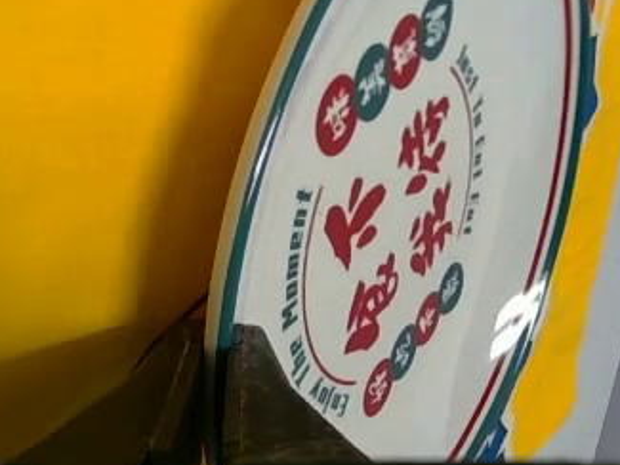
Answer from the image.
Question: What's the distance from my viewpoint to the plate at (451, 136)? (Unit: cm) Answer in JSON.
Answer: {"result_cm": 23}

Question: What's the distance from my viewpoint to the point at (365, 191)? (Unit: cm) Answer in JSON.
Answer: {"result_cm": 19}

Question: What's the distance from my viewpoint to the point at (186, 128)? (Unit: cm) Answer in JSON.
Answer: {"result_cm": 14}

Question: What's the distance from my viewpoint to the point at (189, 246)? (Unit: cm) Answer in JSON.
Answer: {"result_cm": 14}

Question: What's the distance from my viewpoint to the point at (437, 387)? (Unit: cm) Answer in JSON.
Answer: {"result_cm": 26}

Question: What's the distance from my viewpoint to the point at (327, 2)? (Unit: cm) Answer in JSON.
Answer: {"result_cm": 14}

